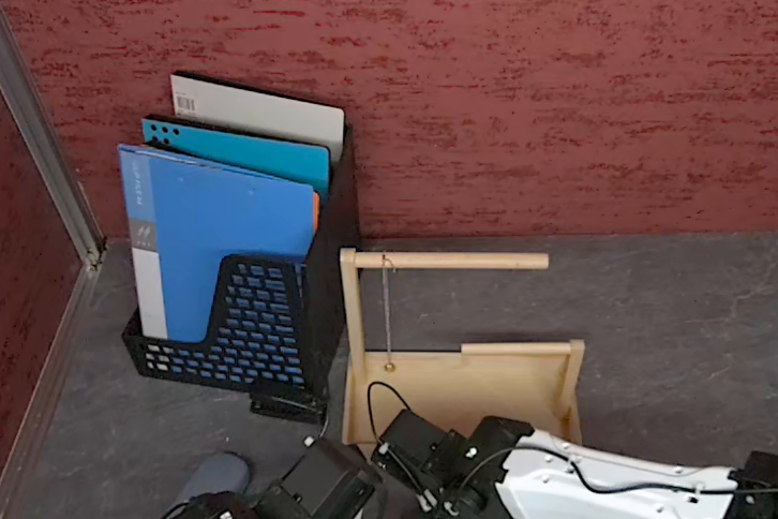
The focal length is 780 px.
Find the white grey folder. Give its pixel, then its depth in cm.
(227, 106), 99.8 cm
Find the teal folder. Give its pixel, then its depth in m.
(252, 153), 0.919 m
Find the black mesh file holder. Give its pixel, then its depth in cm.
(281, 332), 94.2 cm
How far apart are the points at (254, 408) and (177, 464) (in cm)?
12.0
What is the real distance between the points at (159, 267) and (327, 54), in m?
0.349
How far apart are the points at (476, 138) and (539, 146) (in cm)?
9.6
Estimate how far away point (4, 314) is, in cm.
102.0
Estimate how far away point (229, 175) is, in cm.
88.5
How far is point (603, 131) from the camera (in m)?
1.101
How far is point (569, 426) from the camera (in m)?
1.007
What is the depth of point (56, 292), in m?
1.200
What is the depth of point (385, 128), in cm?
109.8
